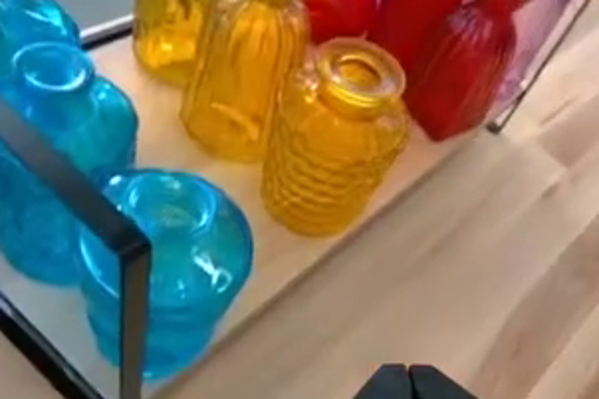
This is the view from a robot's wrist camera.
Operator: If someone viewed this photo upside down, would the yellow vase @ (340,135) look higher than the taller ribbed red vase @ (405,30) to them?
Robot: yes
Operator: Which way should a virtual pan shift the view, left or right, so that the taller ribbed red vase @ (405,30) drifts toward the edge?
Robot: left
